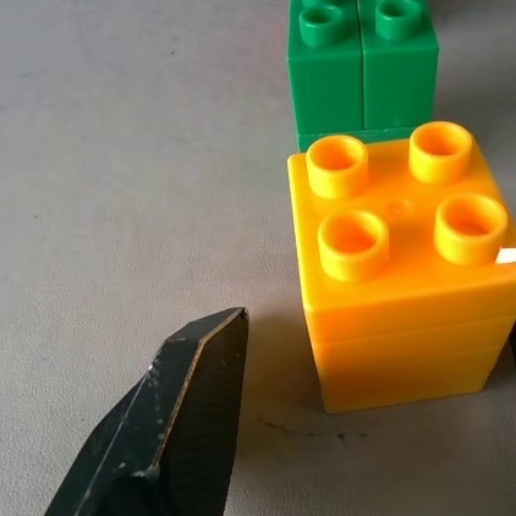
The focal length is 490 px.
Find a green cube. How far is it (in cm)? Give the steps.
Pixel: (324, 42)
Endpoints: (287, 67), (361, 63)
Size in the image = √((361 - 287)² + (67 - 63)²) = 74 px
Actual size ≈ 1.6 cm
Distance = focal length · actual size / size in the image = 490 · 1.6 / 74 = 10.6 cm
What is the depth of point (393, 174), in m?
0.08
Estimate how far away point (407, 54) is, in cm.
10.1
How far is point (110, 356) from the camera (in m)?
0.10
